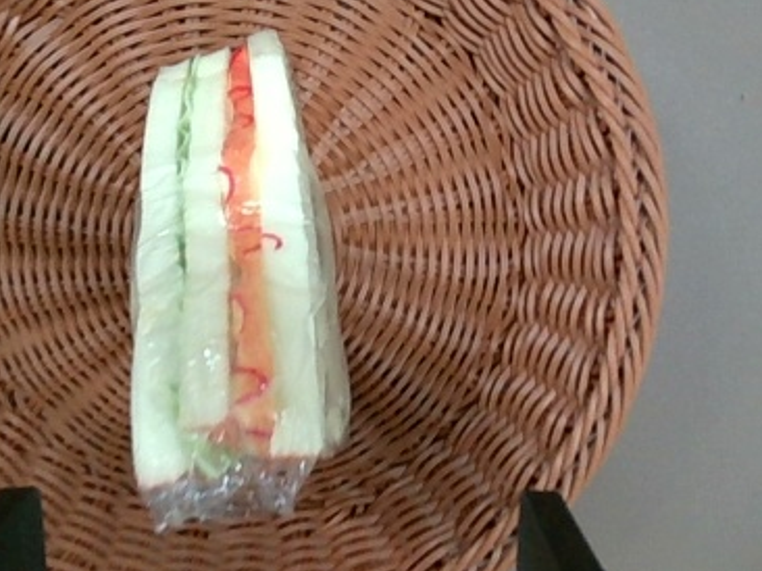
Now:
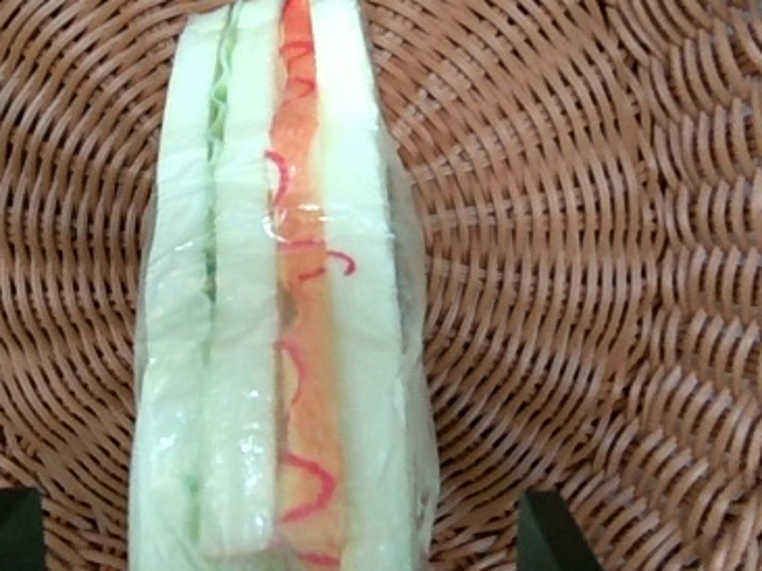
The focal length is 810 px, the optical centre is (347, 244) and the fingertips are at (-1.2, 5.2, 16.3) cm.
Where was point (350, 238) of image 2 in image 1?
[279, 224]
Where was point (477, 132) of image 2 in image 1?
[378, 150]
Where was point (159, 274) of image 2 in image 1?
[145, 252]
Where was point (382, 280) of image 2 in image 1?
[301, 251]
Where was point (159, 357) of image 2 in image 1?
[147, 307]
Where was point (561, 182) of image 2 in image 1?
[442, 186]
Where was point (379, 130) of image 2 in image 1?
[300, 150]
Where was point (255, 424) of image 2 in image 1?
[214, 340]
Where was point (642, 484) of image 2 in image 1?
[511, 414]
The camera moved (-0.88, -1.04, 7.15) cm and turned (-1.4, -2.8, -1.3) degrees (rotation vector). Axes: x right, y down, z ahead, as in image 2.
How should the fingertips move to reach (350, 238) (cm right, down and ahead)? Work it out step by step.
Same point in image 1: (279, 224)
Lens distortion: small
Without the rotation = (279, 224) rotated by (1.4, 2.8, 1.3) degrees = (319, 203)
Parallax in y = 203 − 238 = -35 px
Pixels from centre = 203 − 244 = -41 px
Depth = (focal length × move down − pixels from centre × move ahead) / parallax = (810 × (-1.04) − (-41) × 7.15) / (-35) = (-842.4 − (-293.15)) / (-35) = -549.25 / (-35) = 15.7 cm
Right of the camera = (x − centre x) × depth / focal length = (350 − 347) × 15.7 / 810 = 0.1 cm
Down from the camera = (y − centre y) × depth / focal length = (238 − 244) × 15.7 / 810 = -0.1 cm
Offset = (right, down, depth) − fingertips = (0.1, -0.1, 15.7) − (-1.2, 5.2, 16.3) = (1.3, -5.3, -0.6) cm
Would the fingertips close on that exact spot? no
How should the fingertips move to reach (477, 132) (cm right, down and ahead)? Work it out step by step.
Same point in image 1: (378, 150)
Lens distortion: small
Without the rotation = (378, 150) rotated by (1.4, 2.8, 1.3) degrees = (420, 131)
Parallax in x = 420 − 477 = -57 px
Pixels from centre = 420 − 347 = 73 px
Depth = (focal length × move right − pixels from centre × move ahead) / parallax = (810 × (-0.88) − 73 × 7.15) / (-57) = (-712.8 − 521.95) / (-57) = -1234.75 / (-57) = 21.7 cm
Right of the camera = (x − centre x) × depth / focal length = (477 − 347) × 21.7 / 810 = 3.5 cm
Down from the camera = (y − centre y) × depth / focal length = (132 − 244) × 21.7 / 810 = -3.0 cm
Offset = (right, down, depth) − fingertips = (3.5, -3.0, 21.7) − (-1.2, 5.2, 16.3) = (4.7, -8.2, 5.4) cm
Would the fingertips close on that exact spot? no
